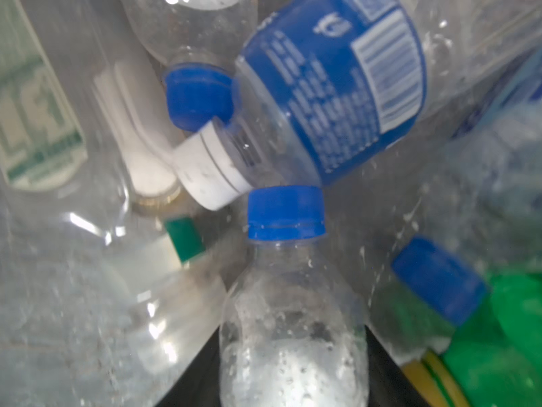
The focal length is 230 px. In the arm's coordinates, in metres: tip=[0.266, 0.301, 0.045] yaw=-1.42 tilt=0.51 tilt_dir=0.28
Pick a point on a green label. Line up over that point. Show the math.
Green label: pixel (31, 128)
Where the gripper would land: (296, 301)
Offset right in the picture ≈ -0.086 m
Offset up in the picture ≈ 0.075 m
Picture right, in the arm's axes = (cos(yaw), sin(yaw)) = (cos(-1.42), sin(-1.42)) = (0.150, -0.989)
Picture up, in the arm's axes = (-sin(yaw), cos(yaw)) = (0.989, 0.150)
Move = offset right × picture right + offset up × picture up = -0.086 × (0.150, -0.989) + 0.075 × (0.989, 0.150) = (0.061, 0.096) m
New position = tip + move = (0.266, 0.301) + (0.061, 0.096) = (0.327, 0.397) m
Length of the move = √(0.061² + 0.096²) = 0.114 m
Lined up to begin with (within 0.02 m)? 0.114 ≥ 0.02, so no
